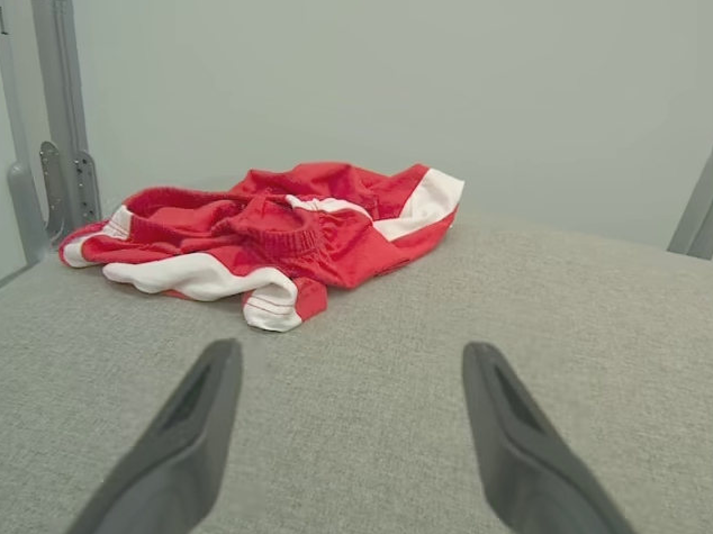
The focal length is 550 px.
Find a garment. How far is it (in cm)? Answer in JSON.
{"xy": [315, 227], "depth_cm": 35.7}
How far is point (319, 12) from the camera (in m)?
0.762
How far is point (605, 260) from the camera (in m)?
0.458
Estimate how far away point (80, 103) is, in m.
0.910
